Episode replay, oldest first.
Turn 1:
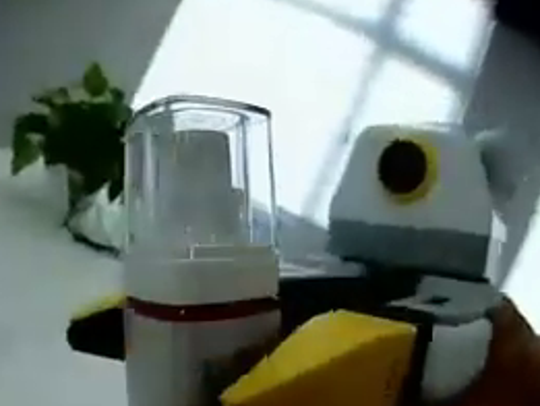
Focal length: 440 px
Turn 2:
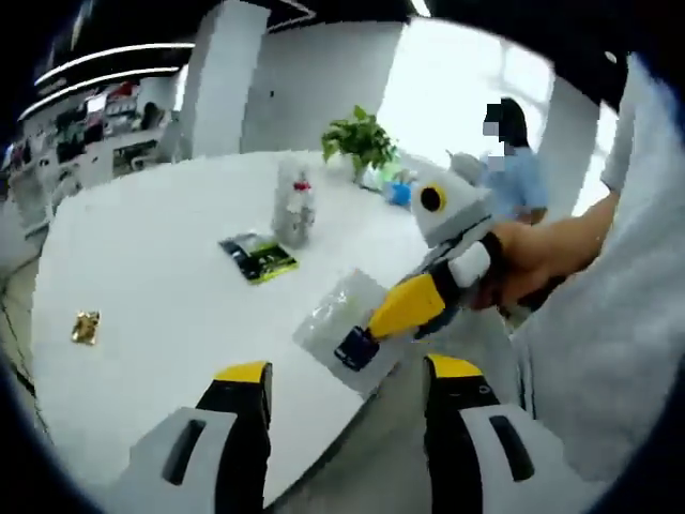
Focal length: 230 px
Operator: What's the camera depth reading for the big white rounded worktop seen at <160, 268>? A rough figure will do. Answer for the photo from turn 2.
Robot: approximately 12 in
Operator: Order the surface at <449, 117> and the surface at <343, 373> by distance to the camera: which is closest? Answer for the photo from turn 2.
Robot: the surface at <343, 373>
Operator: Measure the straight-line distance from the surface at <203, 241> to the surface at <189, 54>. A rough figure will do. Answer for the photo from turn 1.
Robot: approximately 100 in
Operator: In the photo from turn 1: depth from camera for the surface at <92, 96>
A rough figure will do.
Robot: approximately 40 in
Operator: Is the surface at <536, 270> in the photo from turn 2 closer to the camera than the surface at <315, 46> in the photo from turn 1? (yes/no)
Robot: yes
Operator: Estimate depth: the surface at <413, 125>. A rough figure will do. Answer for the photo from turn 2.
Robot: approximately 80 in
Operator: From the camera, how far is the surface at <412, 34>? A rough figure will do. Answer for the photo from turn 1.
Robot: approximately 94 in
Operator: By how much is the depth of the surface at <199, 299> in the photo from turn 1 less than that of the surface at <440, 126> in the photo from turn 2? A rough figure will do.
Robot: 71 in
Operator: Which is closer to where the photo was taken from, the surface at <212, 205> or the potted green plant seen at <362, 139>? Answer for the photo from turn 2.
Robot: the surface at <212, 205>
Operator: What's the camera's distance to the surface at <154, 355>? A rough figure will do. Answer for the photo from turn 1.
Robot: approximately 3 in
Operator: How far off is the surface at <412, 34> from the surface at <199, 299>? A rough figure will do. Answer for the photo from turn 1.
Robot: approximately 105 in
